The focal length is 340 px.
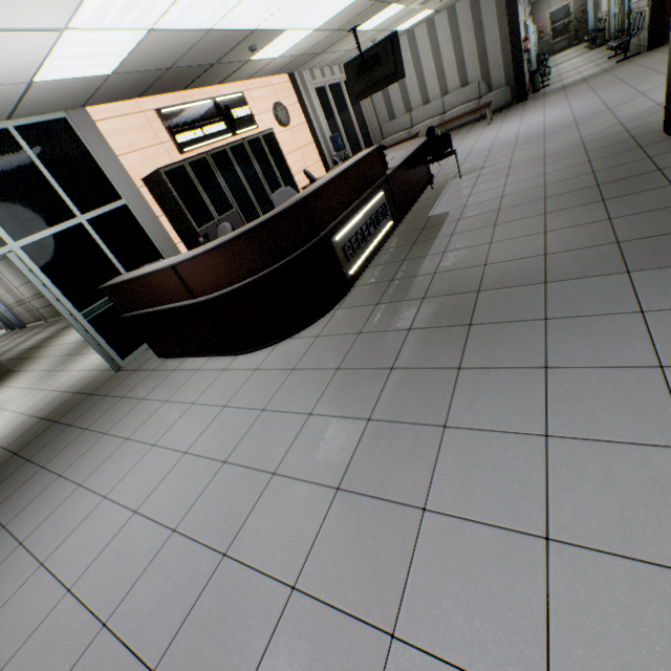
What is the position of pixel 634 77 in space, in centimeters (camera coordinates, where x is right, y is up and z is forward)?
(663, 572, 743)

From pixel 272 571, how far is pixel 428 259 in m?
3.36

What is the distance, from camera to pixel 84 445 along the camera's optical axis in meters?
3.57

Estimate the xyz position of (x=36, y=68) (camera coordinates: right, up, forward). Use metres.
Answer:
(-3.06, 2.73, 3.43)

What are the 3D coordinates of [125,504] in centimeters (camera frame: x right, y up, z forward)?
(-157, -127, 251)

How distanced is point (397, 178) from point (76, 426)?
19.0 feet

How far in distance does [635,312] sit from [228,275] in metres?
3.18

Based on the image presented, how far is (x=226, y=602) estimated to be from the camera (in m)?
1.62

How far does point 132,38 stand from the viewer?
373 cm

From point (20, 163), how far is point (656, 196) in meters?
7.16

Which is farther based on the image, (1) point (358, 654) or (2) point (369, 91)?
(2) point (369, 91)

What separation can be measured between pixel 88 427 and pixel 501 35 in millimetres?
14561

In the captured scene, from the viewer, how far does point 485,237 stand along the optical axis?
3785mm

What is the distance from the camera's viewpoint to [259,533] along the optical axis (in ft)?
6.10

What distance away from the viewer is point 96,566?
83.9 inches

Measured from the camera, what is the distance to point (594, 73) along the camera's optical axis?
9883 millimetres

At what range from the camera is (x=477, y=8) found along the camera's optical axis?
10.2 metres

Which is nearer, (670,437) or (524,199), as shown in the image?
(670,437)

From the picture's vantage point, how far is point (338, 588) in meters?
1.48

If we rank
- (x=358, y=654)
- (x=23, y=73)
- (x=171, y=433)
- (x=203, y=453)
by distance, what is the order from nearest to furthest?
1. (x=358, y=654)
2. (x=203, y=453)
3. (x=171, y=433)
4. (x=23, y=73)

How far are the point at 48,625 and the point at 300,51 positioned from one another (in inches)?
380

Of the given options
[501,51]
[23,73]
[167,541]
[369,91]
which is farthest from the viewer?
[501,51]

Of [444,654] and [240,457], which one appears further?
[240,457]
